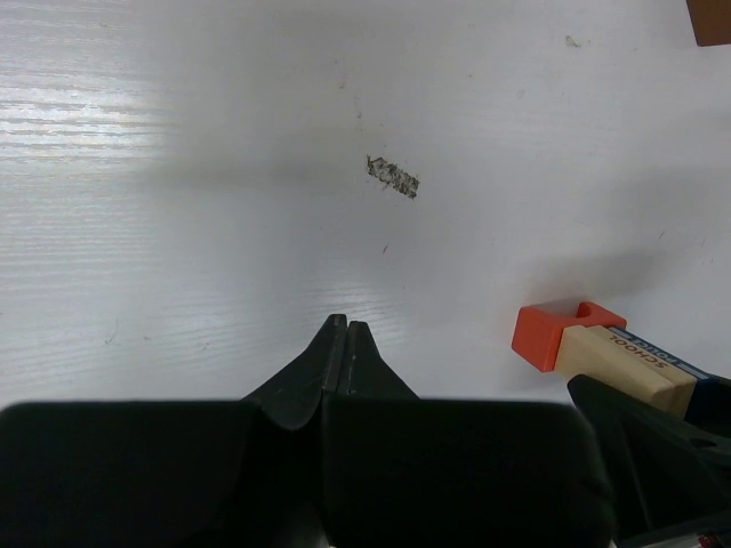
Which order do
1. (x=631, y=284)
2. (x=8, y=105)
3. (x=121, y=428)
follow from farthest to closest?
(x=631, y=284)
(x=8, y=105)
(x=121, y=428)

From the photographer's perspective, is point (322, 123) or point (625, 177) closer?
point (322, 123)

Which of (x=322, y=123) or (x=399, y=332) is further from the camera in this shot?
(x=399, y=332)

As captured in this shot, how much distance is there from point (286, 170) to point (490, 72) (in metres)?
0.109

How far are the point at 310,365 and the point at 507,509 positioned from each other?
75 millimetres

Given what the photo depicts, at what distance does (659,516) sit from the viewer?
189mm

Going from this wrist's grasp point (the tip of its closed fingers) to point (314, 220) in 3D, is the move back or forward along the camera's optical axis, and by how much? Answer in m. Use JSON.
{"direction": "forward", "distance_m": 0.060}

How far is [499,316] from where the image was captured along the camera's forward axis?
0.274 meters

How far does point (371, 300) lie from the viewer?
0.778 ft

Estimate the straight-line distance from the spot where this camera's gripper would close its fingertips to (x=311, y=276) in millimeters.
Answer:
75

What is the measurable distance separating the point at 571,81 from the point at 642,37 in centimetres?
4.9

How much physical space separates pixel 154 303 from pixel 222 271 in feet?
0.105

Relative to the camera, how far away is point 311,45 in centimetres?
18.2

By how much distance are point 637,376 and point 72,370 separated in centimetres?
26.1

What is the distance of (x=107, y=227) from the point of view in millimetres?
180

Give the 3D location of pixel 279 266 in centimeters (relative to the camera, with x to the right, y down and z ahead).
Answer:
(-4.1, -0.5, 21.2)

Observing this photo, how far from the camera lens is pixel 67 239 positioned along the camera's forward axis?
0.577 ft

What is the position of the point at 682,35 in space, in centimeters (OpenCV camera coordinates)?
(17.6, -13.5, 24.7)

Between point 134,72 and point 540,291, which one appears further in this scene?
point 540,291

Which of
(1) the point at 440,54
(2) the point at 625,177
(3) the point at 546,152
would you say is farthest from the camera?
(2) the point at 625,177

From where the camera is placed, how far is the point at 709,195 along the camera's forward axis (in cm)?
30.4

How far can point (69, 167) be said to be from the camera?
167mm

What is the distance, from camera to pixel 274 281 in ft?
0.701

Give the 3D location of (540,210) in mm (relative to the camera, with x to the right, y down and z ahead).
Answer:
(100, -39, 256)

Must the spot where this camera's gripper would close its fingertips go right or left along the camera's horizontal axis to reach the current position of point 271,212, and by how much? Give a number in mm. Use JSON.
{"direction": "left", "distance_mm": 36}

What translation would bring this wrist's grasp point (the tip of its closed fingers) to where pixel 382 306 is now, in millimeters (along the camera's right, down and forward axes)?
(15, -1, 91)

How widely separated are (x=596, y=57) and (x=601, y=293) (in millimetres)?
148
